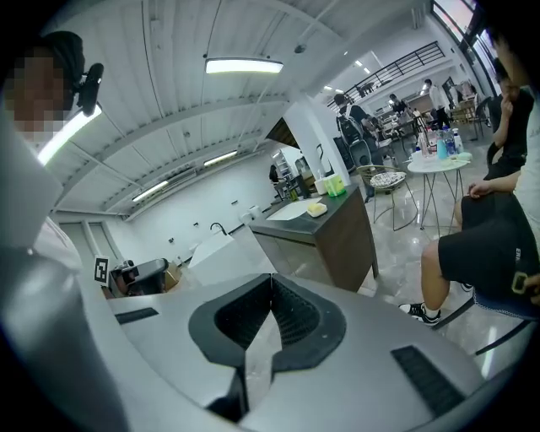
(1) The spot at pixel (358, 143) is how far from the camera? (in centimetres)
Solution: 156
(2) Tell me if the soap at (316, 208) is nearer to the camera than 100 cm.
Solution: Yes.
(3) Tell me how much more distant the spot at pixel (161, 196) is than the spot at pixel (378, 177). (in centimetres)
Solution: 248
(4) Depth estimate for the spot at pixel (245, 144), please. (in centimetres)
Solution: 440
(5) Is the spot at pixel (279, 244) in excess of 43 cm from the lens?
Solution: Yes.
